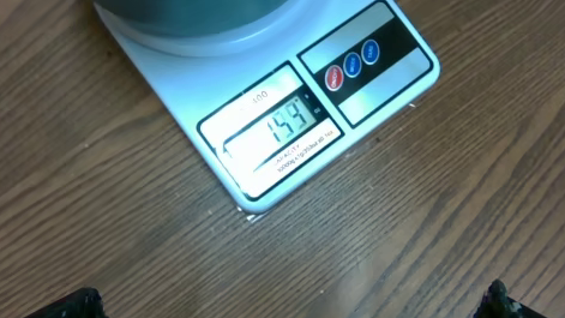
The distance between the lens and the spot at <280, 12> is 22.6 cm.
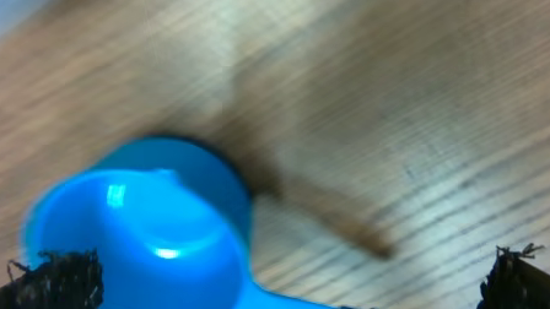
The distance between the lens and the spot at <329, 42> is 16.7 cm.
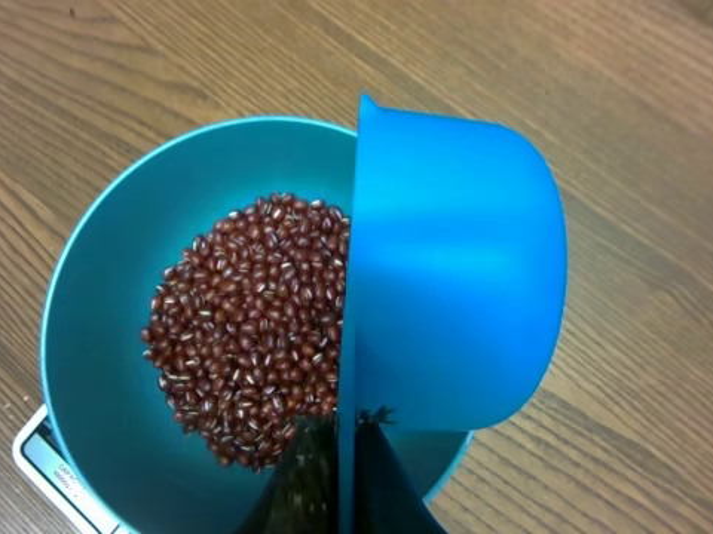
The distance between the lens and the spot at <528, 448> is 26.8 cm.
